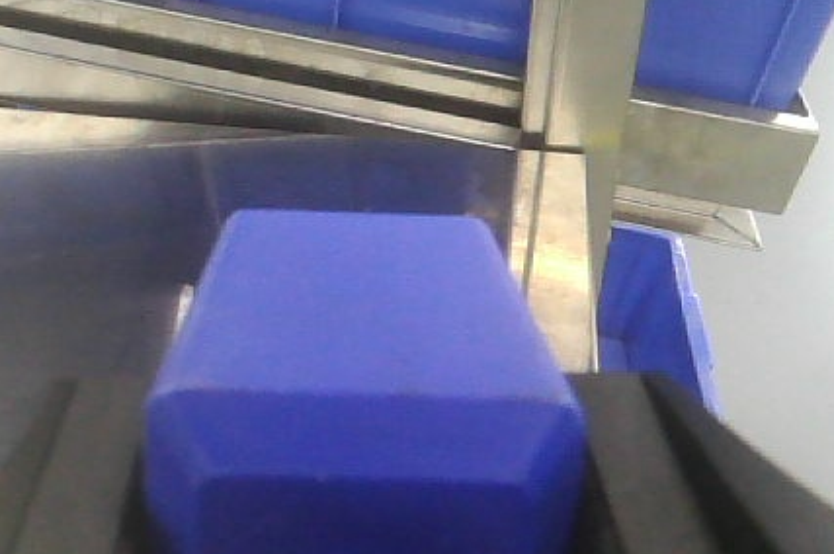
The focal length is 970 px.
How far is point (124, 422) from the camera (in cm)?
10.4
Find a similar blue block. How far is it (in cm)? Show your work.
Pixel: (366, 426)
Edge pixels: (147, 444), (583, 444)
Size in pixels = 583 - 147 = 436 px
True size ≈ 4.2 cm
Depth = focal length * true size / size in pixels = 970 * 4.2 / 436 = 9.3 cm
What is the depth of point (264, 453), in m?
0.088
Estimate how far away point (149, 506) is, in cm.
9.3
